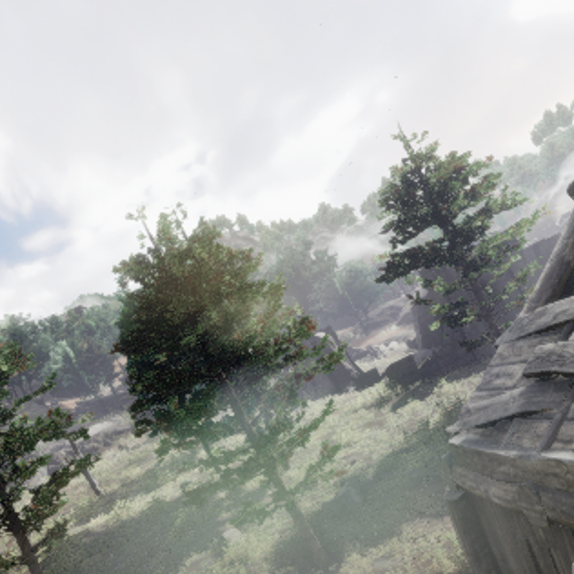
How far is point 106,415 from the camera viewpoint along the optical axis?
73291 millimetres

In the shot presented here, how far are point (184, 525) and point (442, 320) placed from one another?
13.3m

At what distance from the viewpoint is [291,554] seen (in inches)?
576

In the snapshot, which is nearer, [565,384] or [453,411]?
[565,384]

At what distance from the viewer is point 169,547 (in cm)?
1956

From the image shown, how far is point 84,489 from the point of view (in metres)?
35.9

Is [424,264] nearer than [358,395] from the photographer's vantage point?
Yes

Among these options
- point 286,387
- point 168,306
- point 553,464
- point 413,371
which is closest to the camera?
point 553,464

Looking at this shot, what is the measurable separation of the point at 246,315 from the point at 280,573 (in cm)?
661

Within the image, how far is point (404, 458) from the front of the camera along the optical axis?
1991 cm

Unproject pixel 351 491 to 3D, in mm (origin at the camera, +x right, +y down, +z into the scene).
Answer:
(1967, 6407, 17414)

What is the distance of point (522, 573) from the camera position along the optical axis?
7996mm

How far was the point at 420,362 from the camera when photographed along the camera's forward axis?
126 feet

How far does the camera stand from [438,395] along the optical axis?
2725 centimetres

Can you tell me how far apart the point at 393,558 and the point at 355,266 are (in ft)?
173

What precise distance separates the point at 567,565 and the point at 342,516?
36.0 feet

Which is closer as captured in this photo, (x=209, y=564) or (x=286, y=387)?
(x=286, y=387)

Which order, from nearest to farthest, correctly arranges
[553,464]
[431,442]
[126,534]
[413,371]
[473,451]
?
[553,464], [473,451], [431,442], [126,534], [413,371]

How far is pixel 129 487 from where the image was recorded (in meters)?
32.4

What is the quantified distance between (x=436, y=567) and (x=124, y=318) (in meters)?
20.5

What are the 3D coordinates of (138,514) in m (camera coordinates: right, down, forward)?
(-7.00, 10.86, 25.97)

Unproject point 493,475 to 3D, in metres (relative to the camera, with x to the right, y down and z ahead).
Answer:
(2.72, 2.55, 7.61)

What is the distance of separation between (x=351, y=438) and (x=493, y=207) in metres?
10.9
